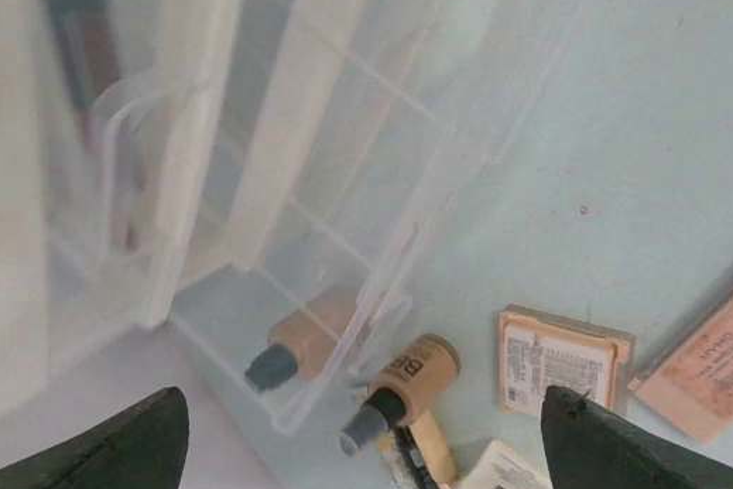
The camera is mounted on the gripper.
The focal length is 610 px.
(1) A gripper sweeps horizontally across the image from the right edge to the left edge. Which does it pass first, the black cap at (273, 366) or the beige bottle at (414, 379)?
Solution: the beige bottle
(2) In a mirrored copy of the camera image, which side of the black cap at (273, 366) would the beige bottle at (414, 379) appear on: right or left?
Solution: left
